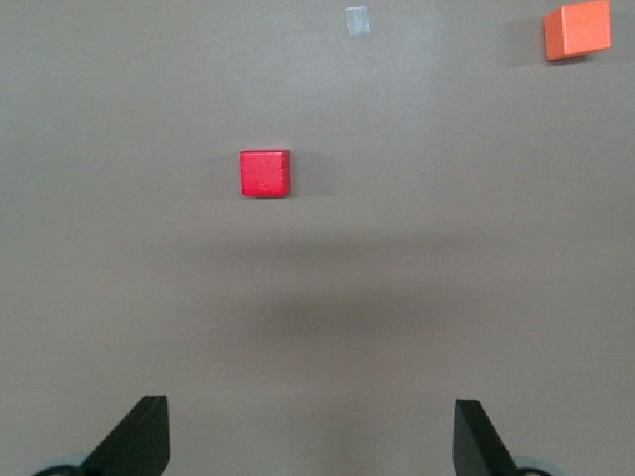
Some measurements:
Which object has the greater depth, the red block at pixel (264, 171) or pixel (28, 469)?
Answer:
pixel (28, 469)
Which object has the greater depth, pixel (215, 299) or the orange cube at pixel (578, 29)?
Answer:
pixel (215, 299)
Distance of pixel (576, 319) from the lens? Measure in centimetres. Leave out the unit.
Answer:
60
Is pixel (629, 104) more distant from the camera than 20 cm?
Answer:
yes
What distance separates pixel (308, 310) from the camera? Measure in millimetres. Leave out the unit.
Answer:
613
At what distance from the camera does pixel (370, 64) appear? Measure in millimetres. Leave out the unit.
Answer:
545
